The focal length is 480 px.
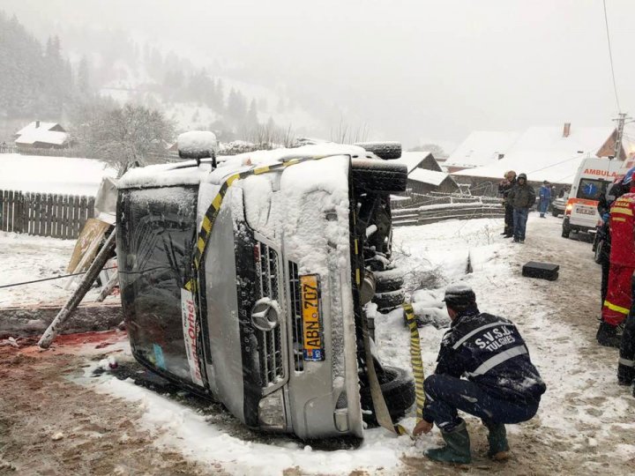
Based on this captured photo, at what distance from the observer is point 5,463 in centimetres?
287

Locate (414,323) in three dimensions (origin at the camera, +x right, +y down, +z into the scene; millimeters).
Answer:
(697, 620, 3451)

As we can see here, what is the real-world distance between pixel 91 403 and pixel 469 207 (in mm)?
20517

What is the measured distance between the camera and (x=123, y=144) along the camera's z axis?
40312 mm

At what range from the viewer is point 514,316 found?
20.8 ft

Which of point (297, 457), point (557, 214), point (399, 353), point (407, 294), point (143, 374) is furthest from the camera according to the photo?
point (557, 214)

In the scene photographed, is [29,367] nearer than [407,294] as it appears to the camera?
Yes

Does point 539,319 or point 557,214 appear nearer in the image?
point 539,319

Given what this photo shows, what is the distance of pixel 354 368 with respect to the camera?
296cm

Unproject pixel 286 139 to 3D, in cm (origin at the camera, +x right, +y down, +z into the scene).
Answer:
(-115, -361, 1756)

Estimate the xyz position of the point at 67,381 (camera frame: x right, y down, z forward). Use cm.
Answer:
(-219, 126, 420)

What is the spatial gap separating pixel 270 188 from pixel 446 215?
62.4 feet

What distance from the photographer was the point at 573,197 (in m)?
14.2

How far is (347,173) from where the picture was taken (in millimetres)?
3031

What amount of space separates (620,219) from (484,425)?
2.74 metres

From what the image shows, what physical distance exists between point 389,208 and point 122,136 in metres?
41.2

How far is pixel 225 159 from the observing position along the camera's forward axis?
3916 millimetres

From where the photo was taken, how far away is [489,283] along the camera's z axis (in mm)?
7559

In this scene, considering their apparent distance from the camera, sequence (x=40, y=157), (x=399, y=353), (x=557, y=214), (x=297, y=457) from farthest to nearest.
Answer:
1. (x=40, y=157)
2. (x=557, y=214)
3. (x=399, y=353)
4. (x=297, y=457)

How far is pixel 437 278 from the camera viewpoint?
768cm

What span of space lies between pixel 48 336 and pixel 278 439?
122 inches

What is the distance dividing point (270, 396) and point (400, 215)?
16.7 metres

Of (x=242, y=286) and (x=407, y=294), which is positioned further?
(x=407, y=294)
